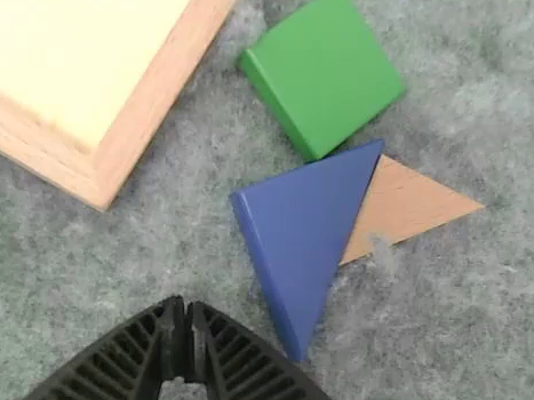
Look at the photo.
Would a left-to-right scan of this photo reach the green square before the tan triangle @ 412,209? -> yes
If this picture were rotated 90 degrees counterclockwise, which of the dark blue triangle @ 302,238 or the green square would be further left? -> the green square
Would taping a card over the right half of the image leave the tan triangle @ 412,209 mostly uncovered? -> no
